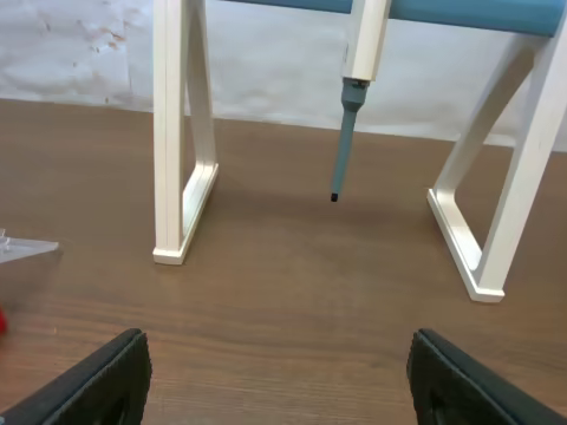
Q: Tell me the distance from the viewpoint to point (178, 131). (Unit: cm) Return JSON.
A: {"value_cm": 30.1}
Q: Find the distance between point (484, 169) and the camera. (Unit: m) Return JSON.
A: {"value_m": 0.552}
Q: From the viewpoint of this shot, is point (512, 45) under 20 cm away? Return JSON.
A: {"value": false}
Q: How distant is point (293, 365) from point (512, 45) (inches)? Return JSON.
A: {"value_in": 12.2}
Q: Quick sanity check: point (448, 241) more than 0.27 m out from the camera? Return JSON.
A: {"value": true}
